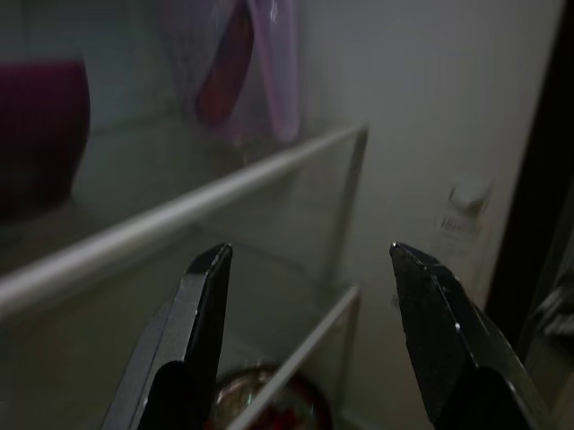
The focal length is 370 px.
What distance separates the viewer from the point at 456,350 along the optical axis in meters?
0.071

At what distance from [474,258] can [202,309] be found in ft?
1.020

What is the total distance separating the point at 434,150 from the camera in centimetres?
31.3

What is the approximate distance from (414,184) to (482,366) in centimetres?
28.6

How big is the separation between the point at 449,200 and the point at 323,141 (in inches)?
4.83

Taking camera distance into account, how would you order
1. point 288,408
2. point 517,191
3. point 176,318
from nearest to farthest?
1. point 176,318
2. point 517,191
3. point 288,408

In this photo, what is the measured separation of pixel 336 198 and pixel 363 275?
0.091 meters

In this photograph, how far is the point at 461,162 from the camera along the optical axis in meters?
0.305

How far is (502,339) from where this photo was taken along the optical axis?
7.0cm

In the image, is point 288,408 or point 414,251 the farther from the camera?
point 288,408

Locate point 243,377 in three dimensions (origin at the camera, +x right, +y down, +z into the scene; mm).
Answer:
(-66, 231, 516)

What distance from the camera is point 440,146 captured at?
0.309m

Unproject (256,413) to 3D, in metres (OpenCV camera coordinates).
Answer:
(-0.027, 0.155, 0.284)

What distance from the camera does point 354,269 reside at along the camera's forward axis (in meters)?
0.406

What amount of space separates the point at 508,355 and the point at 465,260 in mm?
292

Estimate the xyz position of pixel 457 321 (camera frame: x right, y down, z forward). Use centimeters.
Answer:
(3.3, 2.1, 7.3)

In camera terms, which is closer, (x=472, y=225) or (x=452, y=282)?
(x=452, y=282)

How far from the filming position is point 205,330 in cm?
7.6

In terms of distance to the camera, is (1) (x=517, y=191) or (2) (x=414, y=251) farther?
(1) (x=517, y=191)

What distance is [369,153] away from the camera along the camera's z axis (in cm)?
34.7

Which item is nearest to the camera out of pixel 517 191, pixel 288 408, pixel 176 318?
pixel 176 318

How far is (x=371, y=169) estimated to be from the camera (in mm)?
352

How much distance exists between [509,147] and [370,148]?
114 millimetres
